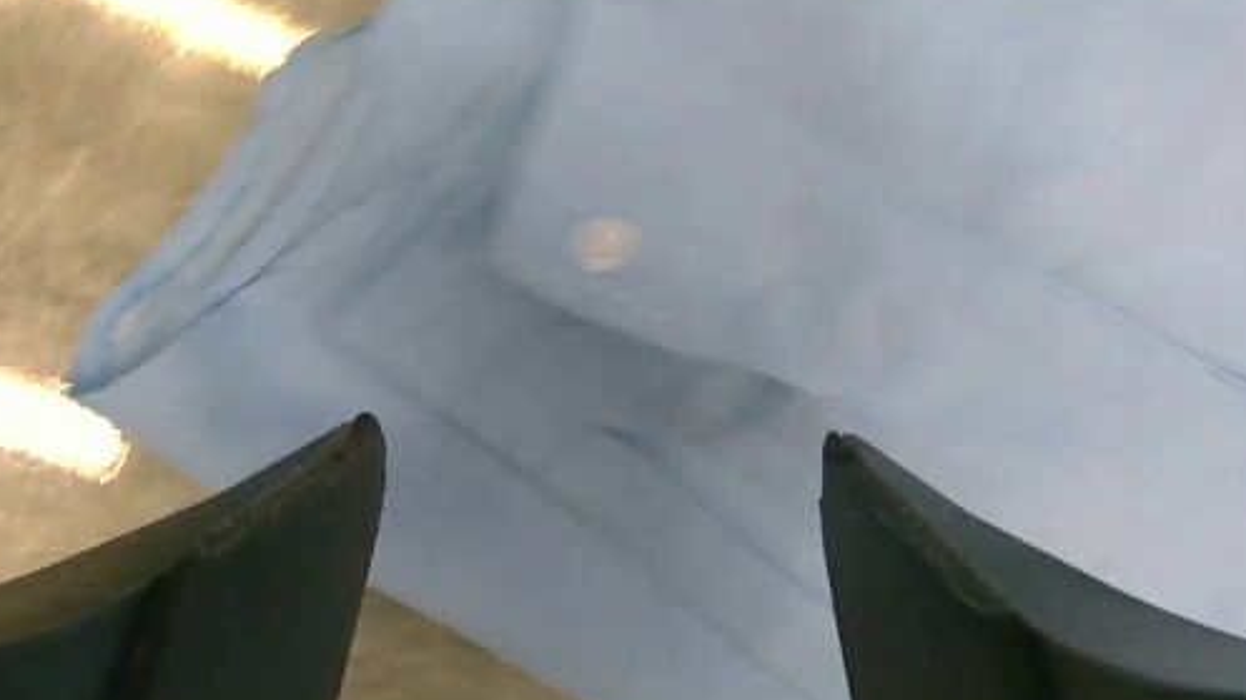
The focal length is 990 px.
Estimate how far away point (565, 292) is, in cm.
22.5
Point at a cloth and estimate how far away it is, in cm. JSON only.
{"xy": [933, 89], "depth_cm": 24.7}
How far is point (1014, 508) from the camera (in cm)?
27.6
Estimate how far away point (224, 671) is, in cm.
9.5
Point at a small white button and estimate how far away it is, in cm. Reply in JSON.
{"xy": [605, 244], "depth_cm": 22.7}
